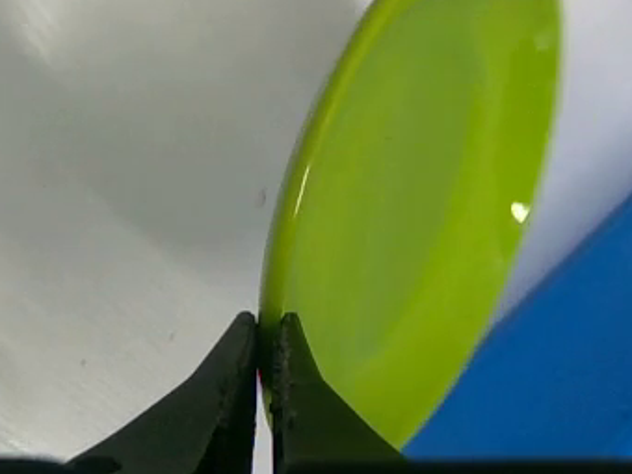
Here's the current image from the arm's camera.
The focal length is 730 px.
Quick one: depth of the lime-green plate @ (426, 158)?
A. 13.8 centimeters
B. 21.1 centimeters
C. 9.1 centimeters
B
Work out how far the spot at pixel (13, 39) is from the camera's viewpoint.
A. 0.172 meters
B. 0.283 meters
B
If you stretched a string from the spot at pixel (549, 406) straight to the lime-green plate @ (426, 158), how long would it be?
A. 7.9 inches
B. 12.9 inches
A
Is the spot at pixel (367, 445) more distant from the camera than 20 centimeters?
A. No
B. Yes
A
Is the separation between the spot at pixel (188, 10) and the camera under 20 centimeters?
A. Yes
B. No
B
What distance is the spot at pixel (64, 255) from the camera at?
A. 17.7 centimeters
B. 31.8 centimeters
B
